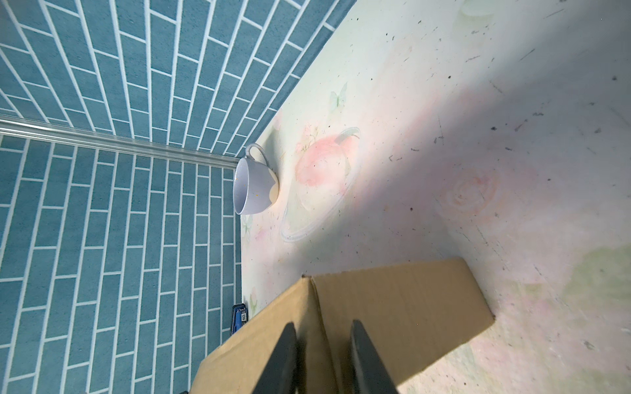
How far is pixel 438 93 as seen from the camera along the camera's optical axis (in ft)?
0.74

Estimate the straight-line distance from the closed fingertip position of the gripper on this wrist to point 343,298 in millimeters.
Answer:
16

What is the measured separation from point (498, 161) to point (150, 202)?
82.0 centimetres

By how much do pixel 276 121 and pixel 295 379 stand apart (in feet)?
1.78

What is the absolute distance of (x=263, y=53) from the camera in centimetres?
44.4

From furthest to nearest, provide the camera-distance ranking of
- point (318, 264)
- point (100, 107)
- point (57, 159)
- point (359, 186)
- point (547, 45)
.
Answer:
point (57, 159), point (100, 107), point (318, 264), point (359, 186), point (547, 45)

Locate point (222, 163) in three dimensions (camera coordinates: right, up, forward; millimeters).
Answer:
(-351, 137, 809)

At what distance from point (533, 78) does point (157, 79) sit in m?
0.61

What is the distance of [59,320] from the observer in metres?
0.52

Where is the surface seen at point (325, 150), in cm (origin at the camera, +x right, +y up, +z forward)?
(1.1, 8.5, 37.9)

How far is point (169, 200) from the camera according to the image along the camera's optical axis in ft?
2.30

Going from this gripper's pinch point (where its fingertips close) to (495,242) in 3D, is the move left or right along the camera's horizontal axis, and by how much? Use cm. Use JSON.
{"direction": "right", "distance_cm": 14.2}

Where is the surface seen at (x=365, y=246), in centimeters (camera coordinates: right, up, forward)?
(6.2, -5.2, 29.2)

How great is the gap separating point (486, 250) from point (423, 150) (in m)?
0.10

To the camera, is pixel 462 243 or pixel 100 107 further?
pixel 100 107

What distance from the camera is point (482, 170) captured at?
19.0 cm

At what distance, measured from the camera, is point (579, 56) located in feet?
0.49

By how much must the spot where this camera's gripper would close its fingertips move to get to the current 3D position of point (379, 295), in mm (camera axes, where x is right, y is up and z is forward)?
(30, 7, 18)

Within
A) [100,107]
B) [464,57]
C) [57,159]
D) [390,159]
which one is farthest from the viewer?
[57,159]

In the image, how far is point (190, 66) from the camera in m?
0.45

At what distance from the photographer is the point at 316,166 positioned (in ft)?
1.30

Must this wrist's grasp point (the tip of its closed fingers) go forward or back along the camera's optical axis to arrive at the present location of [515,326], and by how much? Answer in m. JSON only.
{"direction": "forward", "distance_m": 0.071}

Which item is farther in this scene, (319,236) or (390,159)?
(319,236)

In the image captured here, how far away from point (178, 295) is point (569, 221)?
0.81m

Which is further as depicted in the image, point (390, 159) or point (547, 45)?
point (390, 159)

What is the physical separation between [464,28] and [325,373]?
0.28 m

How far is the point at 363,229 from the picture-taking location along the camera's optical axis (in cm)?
29.6
